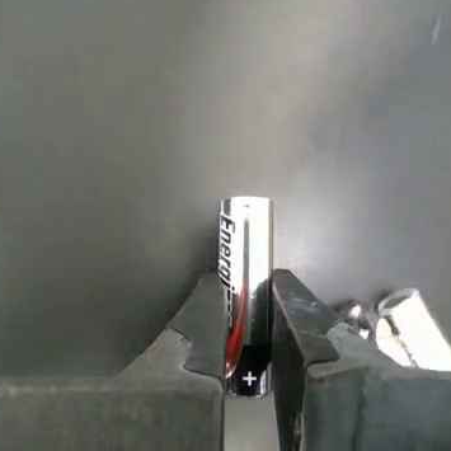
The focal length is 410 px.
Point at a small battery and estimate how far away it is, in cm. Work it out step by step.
Position in the image: (245, 211)
Endpoints: (245, 197), (245, 395)
Size in the image = 395 - 197 = 198 px
True size: about 5.1 cm
Depth = focal length * true size / size in the image = 410 * 5.1 / 198 = 10.6 cm
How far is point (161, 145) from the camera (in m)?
0.148
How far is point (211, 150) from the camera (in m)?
0.149
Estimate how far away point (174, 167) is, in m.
0.147
